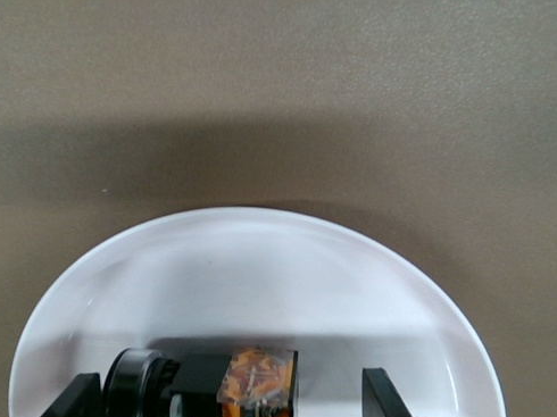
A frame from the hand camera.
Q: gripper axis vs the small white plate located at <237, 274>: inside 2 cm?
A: No.
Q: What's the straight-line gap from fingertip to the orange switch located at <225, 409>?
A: 20 mm.
